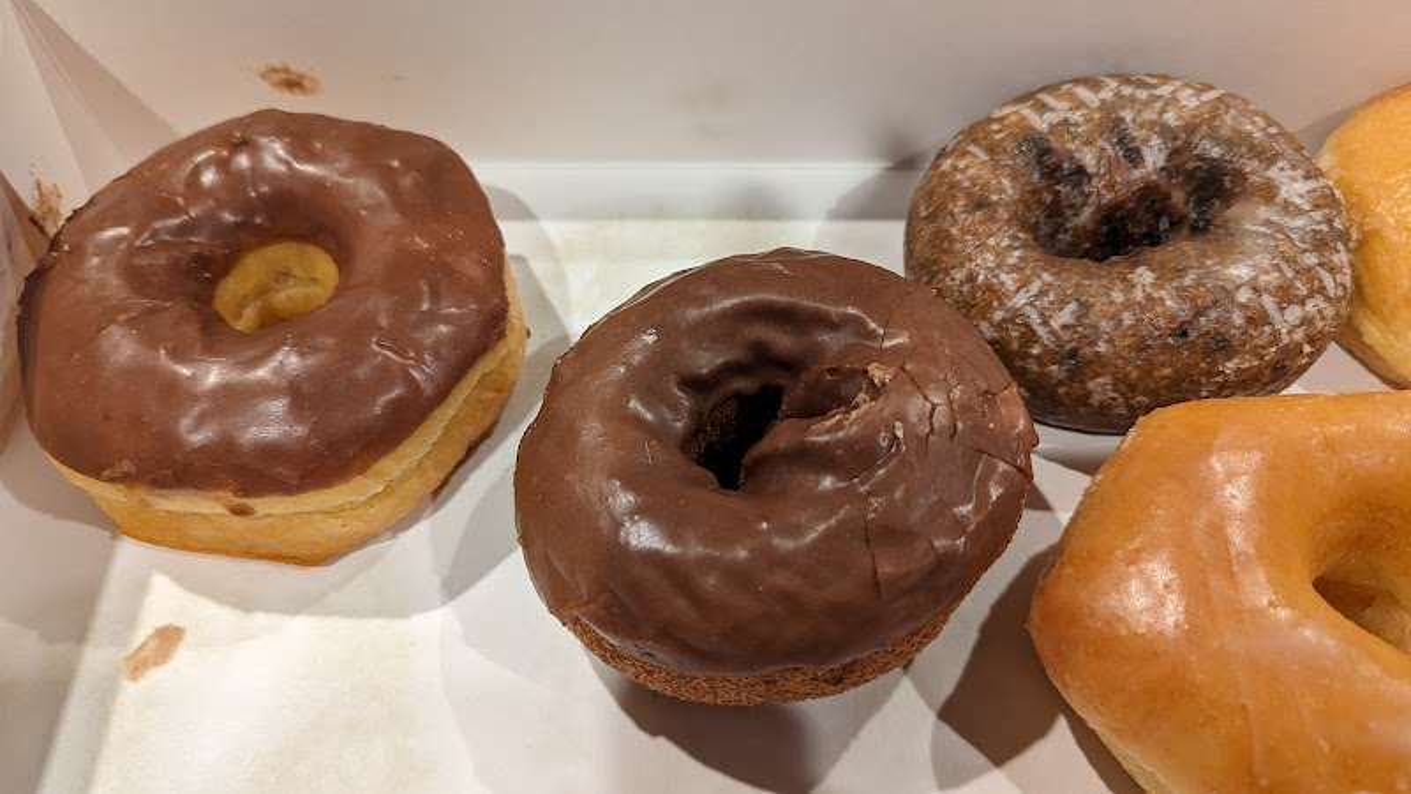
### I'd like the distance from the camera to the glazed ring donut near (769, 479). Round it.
~20 cm

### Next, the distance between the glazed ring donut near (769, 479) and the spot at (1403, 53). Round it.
~18 cm

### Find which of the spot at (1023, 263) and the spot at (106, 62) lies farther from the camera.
the spot at (106, 62)

